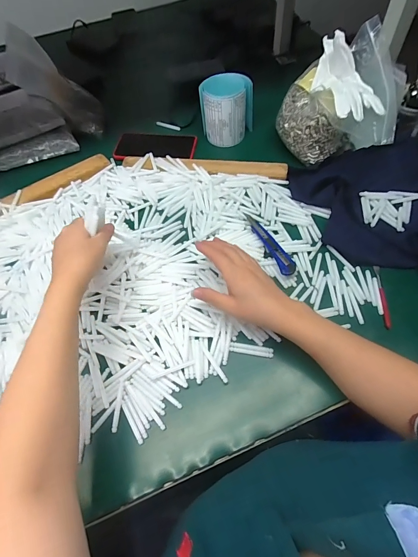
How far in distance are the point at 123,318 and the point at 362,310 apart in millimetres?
343

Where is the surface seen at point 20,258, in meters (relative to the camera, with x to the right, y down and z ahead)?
(-0.315, -0.033, 0.531)

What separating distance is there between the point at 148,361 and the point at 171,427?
3.45 inches

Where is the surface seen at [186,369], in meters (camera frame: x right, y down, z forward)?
(-0.030, 0.121, 0.424)

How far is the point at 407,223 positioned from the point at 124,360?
486mm

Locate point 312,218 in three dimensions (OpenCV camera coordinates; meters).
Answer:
(0.173, -0.101, 0.534)

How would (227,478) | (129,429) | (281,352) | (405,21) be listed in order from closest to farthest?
(227,478) → (129,429) → (281,352) → (405,21)

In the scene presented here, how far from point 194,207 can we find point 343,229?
9.93 inches

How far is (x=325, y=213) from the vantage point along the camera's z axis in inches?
20.47

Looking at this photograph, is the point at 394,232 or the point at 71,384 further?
the point at 394,232

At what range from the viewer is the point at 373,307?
0.452m

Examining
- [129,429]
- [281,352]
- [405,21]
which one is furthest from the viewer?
[405,21]

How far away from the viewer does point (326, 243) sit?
20.13 inches

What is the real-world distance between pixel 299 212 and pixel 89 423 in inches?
17.67

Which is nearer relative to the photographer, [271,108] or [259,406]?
[259,406]

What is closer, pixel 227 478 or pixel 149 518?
pixel 227 478

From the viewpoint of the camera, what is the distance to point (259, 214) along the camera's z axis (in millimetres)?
554

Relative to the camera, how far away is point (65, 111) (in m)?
0.630

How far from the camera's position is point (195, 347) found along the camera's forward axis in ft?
1.433

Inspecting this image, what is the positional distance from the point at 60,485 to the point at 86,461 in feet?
0.424

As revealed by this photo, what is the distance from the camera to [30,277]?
1.667ft

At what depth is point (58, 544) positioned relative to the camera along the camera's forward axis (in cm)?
23.5

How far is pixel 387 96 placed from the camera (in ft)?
1.701
